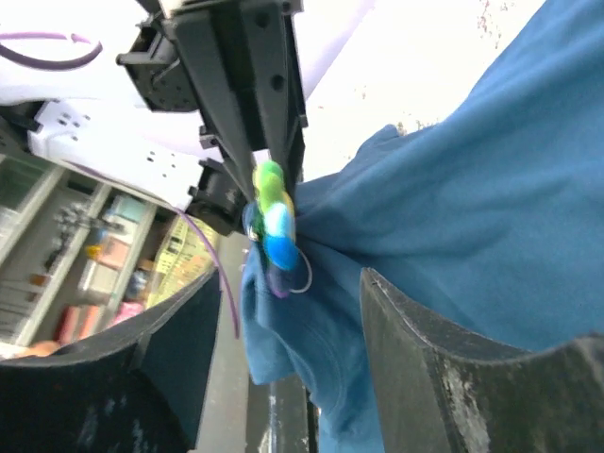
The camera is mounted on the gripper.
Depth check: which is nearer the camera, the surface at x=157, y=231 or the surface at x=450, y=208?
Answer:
surface at x=450, y=208
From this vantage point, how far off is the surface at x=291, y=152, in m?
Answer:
0.25
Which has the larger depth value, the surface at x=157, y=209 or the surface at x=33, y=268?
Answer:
surface at x=157, y=209
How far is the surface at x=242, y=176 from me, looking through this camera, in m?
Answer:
0.22
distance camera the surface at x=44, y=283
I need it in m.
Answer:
2.13
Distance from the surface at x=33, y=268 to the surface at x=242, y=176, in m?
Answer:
2.50
